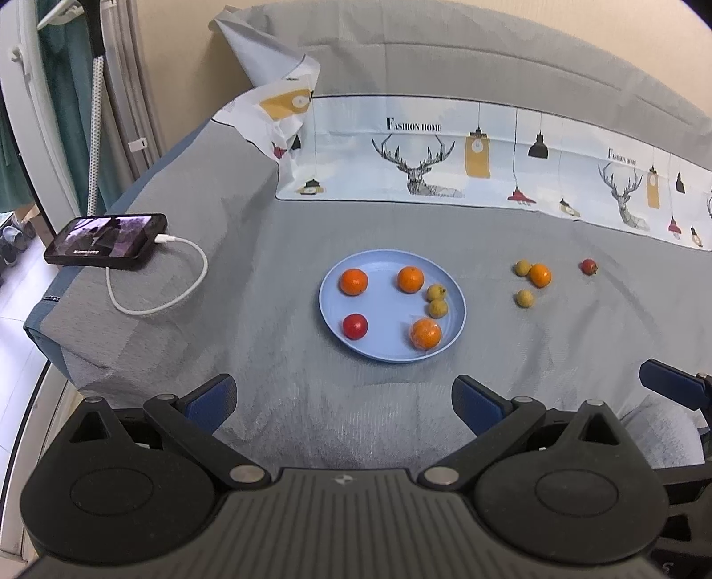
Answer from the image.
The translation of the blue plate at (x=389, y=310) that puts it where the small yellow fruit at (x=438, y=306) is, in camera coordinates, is 65 millimeters right, 6 millimeters up and 15 millimeters back.
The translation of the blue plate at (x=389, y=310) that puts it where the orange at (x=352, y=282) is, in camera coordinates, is 51 millimeters left, 38 millimeters up and 5 millimeters forward.
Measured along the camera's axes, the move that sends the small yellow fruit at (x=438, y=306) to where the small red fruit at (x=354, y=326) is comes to 114 millimeters left, 23 millimeters down and 28 millimeters back.
